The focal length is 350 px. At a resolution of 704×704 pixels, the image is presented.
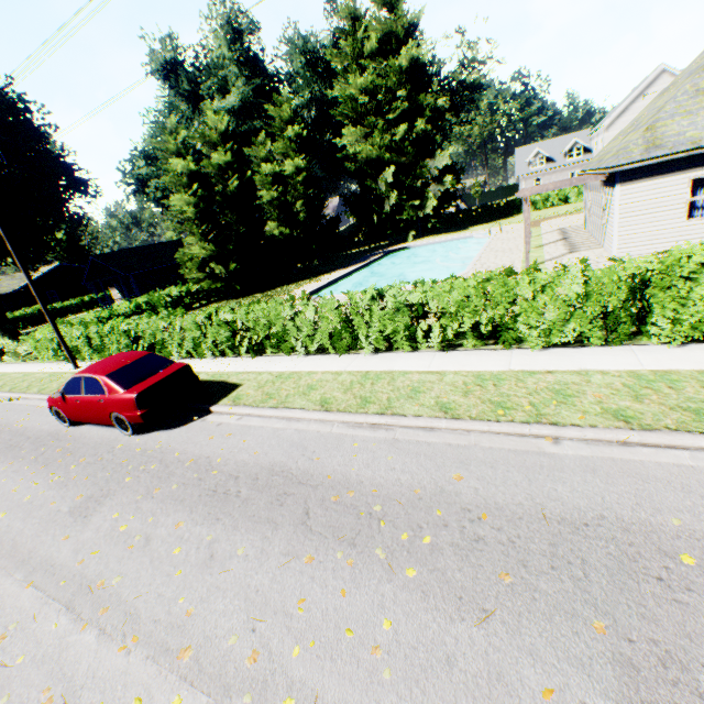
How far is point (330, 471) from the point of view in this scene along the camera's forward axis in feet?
19.0

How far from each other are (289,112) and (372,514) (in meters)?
39.4

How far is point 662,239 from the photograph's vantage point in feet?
44.2

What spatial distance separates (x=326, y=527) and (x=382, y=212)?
3939 cm

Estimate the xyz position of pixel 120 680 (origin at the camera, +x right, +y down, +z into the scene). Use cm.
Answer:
(-230, 326, 350)

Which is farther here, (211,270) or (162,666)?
(211,270)

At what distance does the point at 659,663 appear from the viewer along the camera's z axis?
2766mm

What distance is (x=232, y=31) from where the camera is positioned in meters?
34.7

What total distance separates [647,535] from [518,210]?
46.9m

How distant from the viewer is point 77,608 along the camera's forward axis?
4.38m

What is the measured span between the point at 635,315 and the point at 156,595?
9559 millimetres

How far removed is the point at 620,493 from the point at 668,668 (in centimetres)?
187

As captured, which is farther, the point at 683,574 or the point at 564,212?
the point at 564,212

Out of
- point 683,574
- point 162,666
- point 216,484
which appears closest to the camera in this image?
point 683,574

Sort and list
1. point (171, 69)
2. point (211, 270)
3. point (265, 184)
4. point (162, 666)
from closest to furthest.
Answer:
point (162, 666) → point (211, 270) → point (265, 184) → point (171, 69)

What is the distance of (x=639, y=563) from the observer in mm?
3471

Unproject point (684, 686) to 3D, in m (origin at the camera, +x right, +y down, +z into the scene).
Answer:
(2.47, 2.49, 2.62)

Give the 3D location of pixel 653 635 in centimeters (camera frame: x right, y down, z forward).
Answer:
(252, 236, 294)

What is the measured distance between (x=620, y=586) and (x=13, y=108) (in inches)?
1833

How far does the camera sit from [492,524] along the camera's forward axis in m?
4.23

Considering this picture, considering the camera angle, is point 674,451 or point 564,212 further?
point 564,212

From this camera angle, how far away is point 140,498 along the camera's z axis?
6195 mm

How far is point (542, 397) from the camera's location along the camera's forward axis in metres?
6.24
